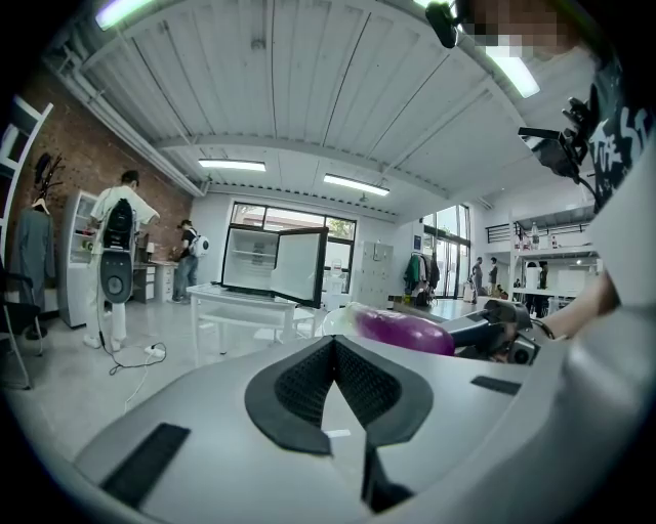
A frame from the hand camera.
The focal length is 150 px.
Operator: Checking: how far is the point at column 366, row 248 from my camera right now?
A. 3.83 meters
B. 2.58 meters
C. 5.68 meters
D. 1.74 meters
Robot: A
Operator: Would you say the point at column 461, row 178 or the point at column 201, row 318 is farther from the camera?
A. the point at column 461, row 178
B. the point at column 201, row 318
Robot: A
Operator: Is the point at column 290, row 189 more in the foreground than the point at column 347, row 245?
A. Yes
B. No
Robot: A
Operator: Is the point at column 384, row 303 in excess of 2 meters from the lens?
A. Yes
B. No
Robot: A
Operator: How far from the camera would you say the point at column 244, row 221 is?
A. 8.49 meters
B. 1.83 meters
C. 3.94 meters
Robot: C
Operator: How much distance lies between the point at column 347, row 245 and the point at column 244, row 221, point to point?
A. 2.98 meters
B. 5.71 meters
C. 1.56 meters
D. 0.81 meters
Robot: A
Operator: What's the length of the vector from the point at column 290, row 189 to the point at column 461, row 178?
A. 1.92 meters
B. 3.78 meters
C. 0.97 meters
D. 0.49 meters
Robot: B
